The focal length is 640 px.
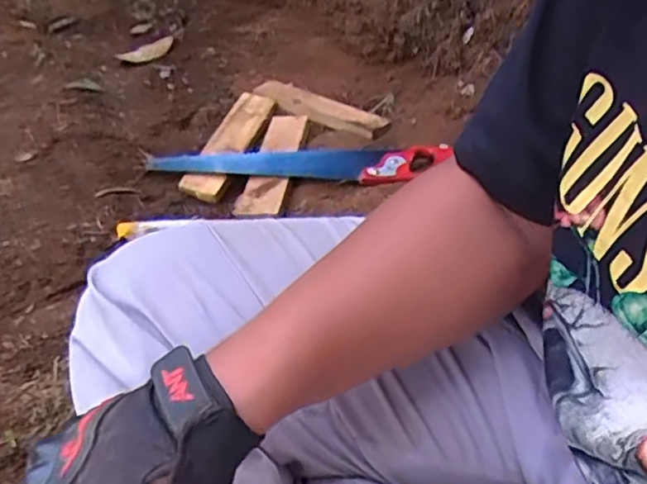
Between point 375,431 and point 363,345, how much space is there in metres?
0.090

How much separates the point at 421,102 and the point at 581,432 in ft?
2.656

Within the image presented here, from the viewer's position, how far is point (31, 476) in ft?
1.021

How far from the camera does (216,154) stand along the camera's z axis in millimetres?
969

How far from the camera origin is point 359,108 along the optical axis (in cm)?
107.8

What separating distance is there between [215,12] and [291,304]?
3.624 feet

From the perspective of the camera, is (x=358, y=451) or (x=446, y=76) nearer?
(x=358, y=451)

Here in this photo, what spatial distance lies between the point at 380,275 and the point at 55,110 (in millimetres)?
928

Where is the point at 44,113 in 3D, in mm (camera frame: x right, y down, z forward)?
(-484, -223, 1107)

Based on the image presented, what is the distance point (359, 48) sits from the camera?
45.27 inches

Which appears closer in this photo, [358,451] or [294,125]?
[358,451]

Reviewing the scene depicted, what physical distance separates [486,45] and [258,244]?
70.0 cm

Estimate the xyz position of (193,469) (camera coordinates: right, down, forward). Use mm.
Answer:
(-61, 106, 298)

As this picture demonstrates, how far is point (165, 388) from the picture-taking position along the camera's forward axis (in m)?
0.318

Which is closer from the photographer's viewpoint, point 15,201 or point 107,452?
point 107,452

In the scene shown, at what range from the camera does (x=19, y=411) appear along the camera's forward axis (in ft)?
2.050

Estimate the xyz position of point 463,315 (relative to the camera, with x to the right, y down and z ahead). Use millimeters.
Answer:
(86, 45, 391)

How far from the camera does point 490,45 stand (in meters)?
1.032

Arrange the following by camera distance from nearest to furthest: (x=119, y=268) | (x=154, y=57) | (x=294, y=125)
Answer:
(x=119, y=268) < (x=294, y=125) < (x=154, y=57)

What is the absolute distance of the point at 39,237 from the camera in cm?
84.2

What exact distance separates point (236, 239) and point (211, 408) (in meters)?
0.213

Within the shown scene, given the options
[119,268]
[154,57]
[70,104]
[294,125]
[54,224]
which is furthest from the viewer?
[154,57]

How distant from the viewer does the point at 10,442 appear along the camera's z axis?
1.921 ft
